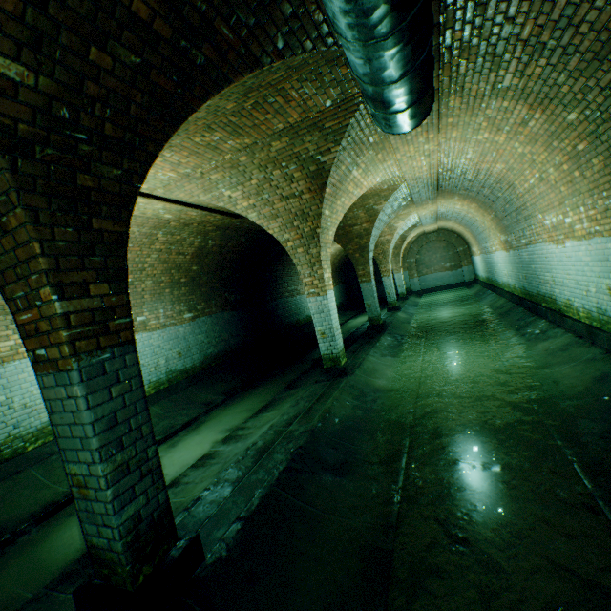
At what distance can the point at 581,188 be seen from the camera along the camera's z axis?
4.78 m

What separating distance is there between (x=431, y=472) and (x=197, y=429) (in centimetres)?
503

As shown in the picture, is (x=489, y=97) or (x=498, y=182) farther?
(x=498, y=182)

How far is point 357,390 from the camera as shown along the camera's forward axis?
5945 mm

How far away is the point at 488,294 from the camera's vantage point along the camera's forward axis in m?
14.9

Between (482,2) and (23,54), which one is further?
(482,2)

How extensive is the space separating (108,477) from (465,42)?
5339mm

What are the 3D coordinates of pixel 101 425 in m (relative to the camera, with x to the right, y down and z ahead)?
(-1.39, 0.82, 2.08)

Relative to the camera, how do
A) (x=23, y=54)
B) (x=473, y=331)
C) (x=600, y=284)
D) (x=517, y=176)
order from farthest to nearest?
(x=473, y=331)
(x=517, y=176)
(x=600, y=284)
(x=23, y=54)

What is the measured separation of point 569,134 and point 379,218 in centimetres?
613

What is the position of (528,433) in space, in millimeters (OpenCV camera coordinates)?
(2927, 1686, 4012)

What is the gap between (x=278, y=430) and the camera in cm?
466

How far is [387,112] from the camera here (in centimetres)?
281

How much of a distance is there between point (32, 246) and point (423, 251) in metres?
25.3

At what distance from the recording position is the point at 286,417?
5.07 m

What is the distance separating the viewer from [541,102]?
408cm

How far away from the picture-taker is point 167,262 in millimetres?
8492

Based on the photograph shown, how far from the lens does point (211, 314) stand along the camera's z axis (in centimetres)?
1047

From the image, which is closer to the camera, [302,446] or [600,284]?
[302,446]

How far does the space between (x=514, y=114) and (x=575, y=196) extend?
5.76 feet

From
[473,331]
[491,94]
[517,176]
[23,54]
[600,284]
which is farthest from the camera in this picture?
[473,331]

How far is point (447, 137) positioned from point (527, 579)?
666cm

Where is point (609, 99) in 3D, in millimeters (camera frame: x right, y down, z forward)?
(3293, -2228, 3309)
